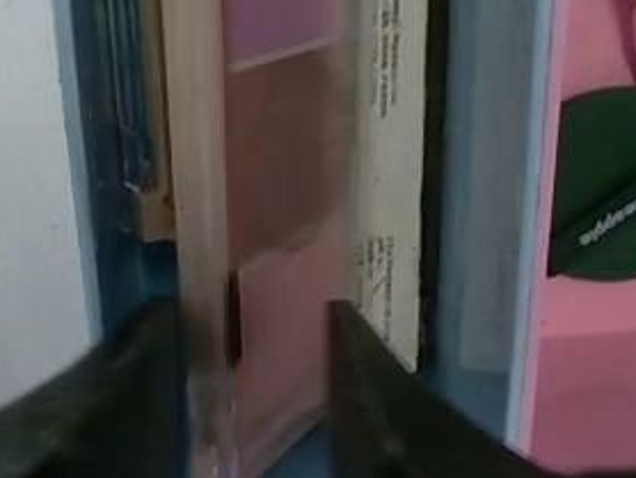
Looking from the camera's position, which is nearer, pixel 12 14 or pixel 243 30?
pixel 243 30

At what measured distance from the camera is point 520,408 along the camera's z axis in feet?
0.53

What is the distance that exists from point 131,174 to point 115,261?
1.9cm

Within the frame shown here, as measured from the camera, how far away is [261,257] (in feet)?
0.50

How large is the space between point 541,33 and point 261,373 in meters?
0.07

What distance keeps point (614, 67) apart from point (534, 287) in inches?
3.24

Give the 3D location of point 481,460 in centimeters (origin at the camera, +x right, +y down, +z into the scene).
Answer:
(1.5, 2.0, 8.2)

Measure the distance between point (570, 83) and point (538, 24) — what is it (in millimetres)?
80

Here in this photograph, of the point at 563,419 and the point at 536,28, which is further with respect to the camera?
the point at 563,419

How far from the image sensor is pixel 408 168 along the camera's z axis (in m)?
0.18

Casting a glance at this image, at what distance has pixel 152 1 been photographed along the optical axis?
0.16 metres

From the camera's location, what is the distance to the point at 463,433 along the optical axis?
0.297 feet

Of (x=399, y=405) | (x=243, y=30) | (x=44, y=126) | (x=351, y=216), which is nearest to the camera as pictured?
(x=399, y=405)

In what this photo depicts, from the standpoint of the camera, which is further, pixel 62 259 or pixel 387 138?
pixel 62 259

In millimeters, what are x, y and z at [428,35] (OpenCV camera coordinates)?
(22, -40, 175)

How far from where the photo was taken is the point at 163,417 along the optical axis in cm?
12.5

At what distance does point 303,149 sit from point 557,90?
0.143ft

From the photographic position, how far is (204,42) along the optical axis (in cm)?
12.9

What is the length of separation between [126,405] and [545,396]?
13.9cm

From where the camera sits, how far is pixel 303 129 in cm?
15.5

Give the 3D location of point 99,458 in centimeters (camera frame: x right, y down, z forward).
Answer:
(-2.1, 2.1, 8.6)

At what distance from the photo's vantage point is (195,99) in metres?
0.13

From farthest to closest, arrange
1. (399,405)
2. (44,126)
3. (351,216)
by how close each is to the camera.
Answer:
1. (44,126)
2. (351,216)
3. (399,405)
